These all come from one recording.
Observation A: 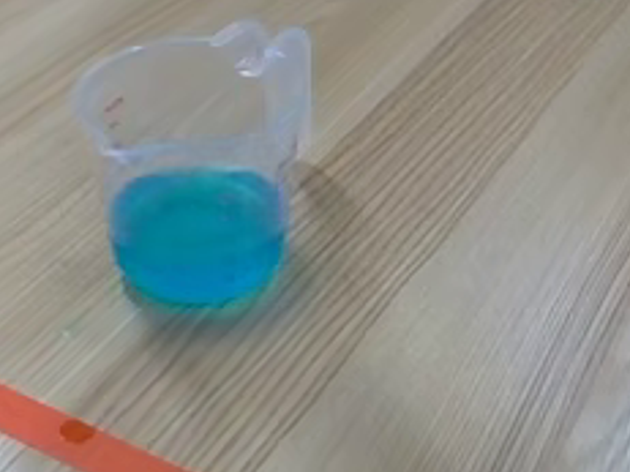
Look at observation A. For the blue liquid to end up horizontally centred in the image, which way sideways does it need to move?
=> Right
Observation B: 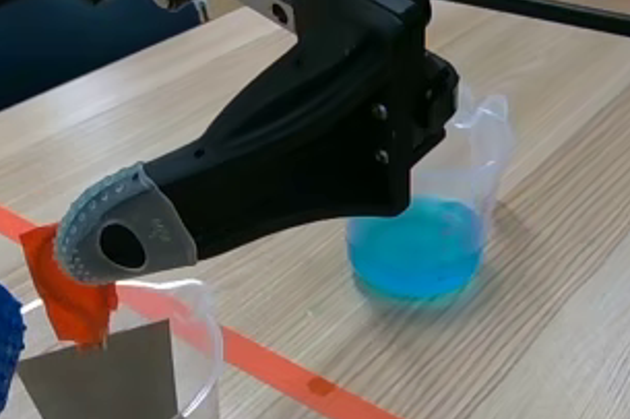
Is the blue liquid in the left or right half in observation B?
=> Right
